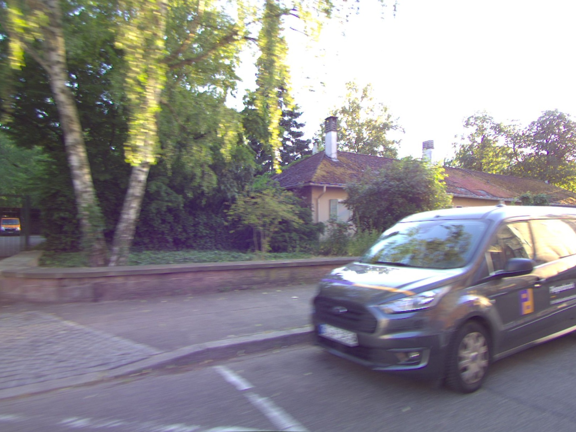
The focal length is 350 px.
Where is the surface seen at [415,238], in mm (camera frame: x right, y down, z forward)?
(1970, 337, 5615)

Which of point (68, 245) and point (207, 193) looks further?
point (207, 193)

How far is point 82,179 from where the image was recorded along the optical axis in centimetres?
682

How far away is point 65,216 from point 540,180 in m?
44.2

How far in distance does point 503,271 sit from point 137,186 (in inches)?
253

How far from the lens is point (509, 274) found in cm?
384

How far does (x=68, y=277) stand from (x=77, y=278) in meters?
0.14

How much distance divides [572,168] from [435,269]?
4796 cm

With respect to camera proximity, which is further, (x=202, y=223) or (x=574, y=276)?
(x=202, y=223)

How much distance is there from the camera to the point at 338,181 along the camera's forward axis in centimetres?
1825

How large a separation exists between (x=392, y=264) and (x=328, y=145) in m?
18.9

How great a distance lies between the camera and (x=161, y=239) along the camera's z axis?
1364cm

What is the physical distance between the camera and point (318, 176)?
18012mm

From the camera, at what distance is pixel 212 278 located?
23.1 feet

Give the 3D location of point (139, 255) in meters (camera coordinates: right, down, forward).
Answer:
(-4.63, 1.16, 10.74)

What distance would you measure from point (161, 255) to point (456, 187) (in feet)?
68.3

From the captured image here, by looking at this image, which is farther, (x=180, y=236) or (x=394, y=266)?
(x=180, y=236)

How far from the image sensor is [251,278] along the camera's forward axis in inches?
297

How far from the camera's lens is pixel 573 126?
4050cm

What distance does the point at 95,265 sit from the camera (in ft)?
22.6

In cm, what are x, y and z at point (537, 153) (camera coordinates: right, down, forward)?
(2833, -684, 4218)

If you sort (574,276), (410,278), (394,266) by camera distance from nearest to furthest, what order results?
(410,278)
(394,266)
(574,276)

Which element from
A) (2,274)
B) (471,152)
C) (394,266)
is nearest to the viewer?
(394,266)
